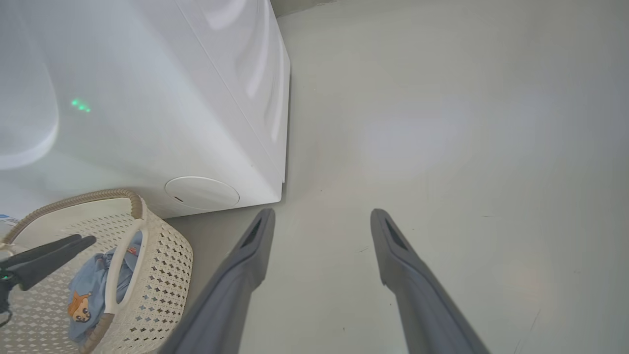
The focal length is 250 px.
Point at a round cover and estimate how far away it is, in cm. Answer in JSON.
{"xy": [201, 193], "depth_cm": 37.0}
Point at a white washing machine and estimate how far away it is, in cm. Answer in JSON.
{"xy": [147, 99], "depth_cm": 22.0}
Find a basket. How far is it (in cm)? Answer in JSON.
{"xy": [161, 256], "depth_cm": 33.3}
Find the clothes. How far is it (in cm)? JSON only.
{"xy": [89, 290], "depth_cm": 32.8}
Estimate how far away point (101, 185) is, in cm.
34.5
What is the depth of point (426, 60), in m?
0.531
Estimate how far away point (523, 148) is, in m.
0.369
